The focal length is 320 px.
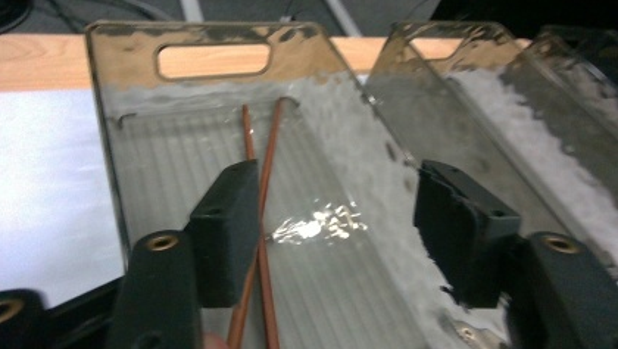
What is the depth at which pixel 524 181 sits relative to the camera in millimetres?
207

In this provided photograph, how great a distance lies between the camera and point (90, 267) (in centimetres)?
18.1

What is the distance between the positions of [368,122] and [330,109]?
0.047 m

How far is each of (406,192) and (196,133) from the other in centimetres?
16.3

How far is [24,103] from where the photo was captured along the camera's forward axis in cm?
22.6

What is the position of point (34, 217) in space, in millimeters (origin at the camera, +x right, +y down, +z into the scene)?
(-163, 25, 188)

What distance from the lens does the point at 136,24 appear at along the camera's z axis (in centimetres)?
19.0

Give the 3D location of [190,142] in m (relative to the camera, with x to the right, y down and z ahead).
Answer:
(-0.090, -0.025, 0.243)

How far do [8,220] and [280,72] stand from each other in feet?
0.680

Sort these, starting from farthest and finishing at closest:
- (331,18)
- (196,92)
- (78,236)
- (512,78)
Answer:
(331,18) → (512,78) → (196,92) → (78,236)

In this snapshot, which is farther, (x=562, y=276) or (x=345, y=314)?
(x=345, y=314)

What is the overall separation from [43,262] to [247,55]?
0.248m

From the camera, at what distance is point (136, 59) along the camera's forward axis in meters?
0.211

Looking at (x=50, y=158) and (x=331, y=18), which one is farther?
(x=331, y=18)

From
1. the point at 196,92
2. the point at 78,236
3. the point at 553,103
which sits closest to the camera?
the point at 78,236

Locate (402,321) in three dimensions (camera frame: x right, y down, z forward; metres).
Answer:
(0.062, 0.097, 0.210)

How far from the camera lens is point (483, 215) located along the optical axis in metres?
0.072

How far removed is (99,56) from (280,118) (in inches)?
5.40

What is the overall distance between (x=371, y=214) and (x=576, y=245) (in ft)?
0.554

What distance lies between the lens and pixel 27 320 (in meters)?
0.053

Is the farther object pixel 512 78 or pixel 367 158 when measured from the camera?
pixel 512 78

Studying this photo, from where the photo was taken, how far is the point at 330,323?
0.649 feet

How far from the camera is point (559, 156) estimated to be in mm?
318
